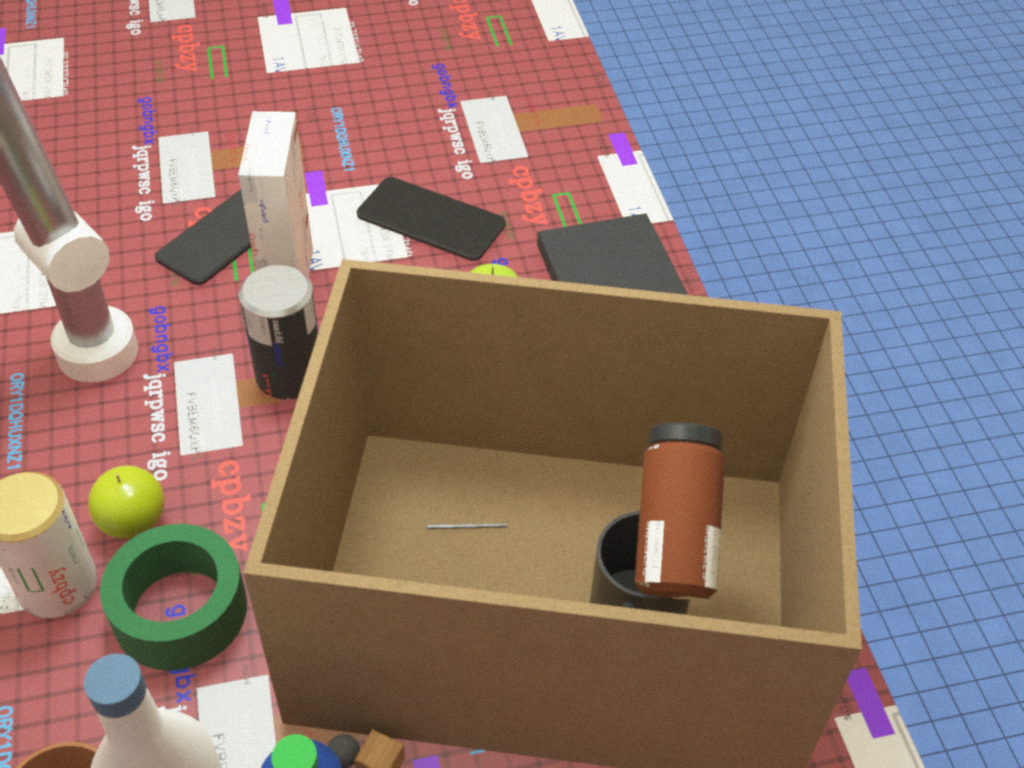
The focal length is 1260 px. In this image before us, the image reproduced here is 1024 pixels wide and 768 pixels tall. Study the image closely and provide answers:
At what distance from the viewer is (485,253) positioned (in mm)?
1342

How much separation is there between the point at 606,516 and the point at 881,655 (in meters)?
0.89

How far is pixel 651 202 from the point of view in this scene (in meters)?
1.40

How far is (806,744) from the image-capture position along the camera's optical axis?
35.46 inches

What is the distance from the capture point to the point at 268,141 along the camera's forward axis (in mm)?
1174

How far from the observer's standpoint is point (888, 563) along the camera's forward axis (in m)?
1.94

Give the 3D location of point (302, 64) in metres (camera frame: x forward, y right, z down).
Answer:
(1.556, -0.260, -0.396)

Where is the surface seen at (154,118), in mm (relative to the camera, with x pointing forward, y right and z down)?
(1480, -421, -313)

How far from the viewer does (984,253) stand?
239.8 cm

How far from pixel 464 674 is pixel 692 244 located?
162.6 cm

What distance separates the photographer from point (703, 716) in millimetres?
889

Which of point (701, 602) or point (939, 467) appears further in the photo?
point (939, 467)

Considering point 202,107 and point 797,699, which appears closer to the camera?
point 797,699

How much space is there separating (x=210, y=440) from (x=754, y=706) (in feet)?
1.86

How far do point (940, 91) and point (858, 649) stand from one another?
2.22m

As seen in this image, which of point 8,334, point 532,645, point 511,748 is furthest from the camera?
point 8,334

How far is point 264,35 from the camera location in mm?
1595

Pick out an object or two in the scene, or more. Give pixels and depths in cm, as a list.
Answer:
- box (276, 193): 115.9 cm
